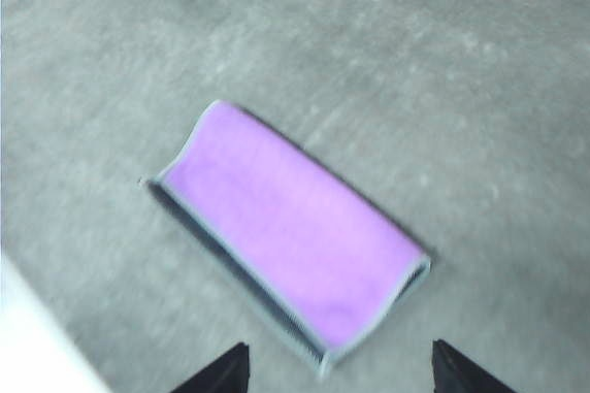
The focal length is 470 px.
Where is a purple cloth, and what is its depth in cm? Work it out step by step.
Location: (335, 263)
Endpoints: (245, 267), (330, 173)
Size in pixels = sqrt((330 - 245)^2 + (267 - 173)^2) = 127 px
Actual size: about 10.3 cm
Depth = focal length * actual size / size in pixels = 470 * 10.3 / 127 = 38.1 cm
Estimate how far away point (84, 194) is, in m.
0.479
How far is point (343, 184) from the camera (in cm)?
37.9
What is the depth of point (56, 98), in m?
0.542
